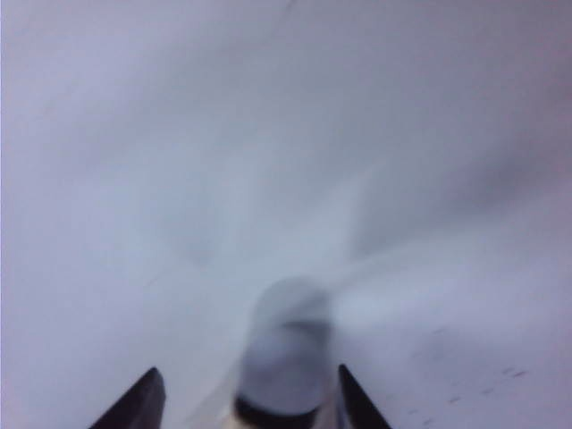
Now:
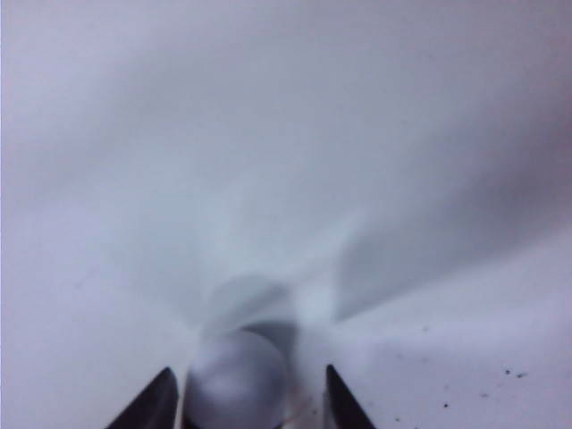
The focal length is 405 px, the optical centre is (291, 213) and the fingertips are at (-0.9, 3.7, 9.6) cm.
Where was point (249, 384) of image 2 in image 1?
[288, 374]
